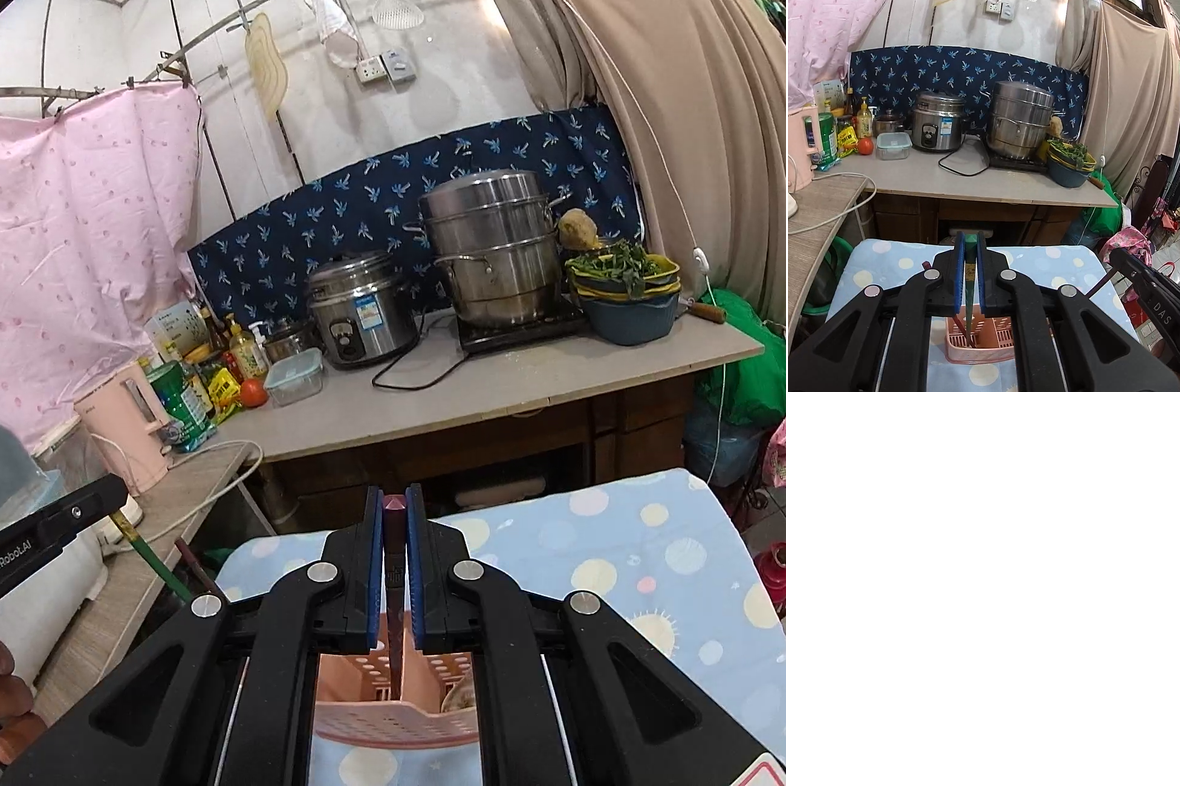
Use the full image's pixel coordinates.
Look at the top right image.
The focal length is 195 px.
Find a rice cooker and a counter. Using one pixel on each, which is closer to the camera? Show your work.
Rice cooker: pixel (937, 126), depth ≈ 78.9 cm
Counter: pixel (1001, 186), depth ≈ 70.1 cm
Compare the depths: 70.1 < 78.9
Closer to the camera: counter
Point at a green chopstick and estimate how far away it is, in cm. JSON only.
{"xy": [968, 284], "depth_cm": 11.1}
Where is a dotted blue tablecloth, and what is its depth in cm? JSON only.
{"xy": [1049, 262], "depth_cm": 45.4}
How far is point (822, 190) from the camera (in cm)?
46.5
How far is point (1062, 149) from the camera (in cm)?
73.4
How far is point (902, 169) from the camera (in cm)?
69.9
